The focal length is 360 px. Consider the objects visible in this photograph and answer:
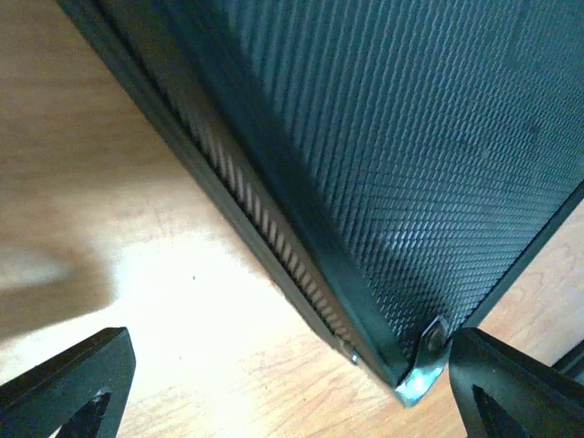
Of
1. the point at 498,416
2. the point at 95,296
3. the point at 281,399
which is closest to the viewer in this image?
the point at 498,416

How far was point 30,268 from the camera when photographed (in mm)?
93

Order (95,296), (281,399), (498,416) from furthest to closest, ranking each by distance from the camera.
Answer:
(281,399), (95,296), (498,416)

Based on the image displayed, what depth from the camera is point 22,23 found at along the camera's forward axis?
7.8 centimetres

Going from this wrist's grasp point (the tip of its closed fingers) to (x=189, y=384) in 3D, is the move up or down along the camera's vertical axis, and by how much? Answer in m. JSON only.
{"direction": "down", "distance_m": 0.027}

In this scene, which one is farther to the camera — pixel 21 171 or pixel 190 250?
pixel 190 250

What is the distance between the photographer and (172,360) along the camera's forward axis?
0.125 metres

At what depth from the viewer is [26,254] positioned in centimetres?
9.1

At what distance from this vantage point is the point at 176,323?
0.398ft

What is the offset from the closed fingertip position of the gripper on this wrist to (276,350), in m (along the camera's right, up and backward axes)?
(-0.006, -0.021, -0.056)

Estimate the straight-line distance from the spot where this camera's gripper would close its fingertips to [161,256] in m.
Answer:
0.049

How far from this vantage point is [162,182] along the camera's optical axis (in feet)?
0.343

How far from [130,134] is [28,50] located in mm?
27

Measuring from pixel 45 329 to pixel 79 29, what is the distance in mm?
80

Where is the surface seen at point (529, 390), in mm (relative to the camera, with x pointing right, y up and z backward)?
(44, -31, -64)

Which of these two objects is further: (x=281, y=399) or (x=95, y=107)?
(x=281, y=399)

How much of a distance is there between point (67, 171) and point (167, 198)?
2.7cm

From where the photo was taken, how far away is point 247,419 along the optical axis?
0.155 m

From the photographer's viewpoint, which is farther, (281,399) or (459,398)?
(281,399)

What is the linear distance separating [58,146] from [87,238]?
0.025m

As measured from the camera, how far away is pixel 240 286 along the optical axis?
131mm

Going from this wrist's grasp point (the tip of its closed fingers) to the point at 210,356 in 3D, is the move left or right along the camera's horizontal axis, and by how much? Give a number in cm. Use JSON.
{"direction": "left", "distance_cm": 3.0}

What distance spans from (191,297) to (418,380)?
0.075 metres

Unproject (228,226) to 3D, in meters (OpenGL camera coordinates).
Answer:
(-0.020, -0.002, -0.121)

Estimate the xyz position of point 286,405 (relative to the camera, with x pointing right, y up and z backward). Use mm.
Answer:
(-1, -86, -166)

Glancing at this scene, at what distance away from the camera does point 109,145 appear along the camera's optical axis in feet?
0.309

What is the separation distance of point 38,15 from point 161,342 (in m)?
0.097
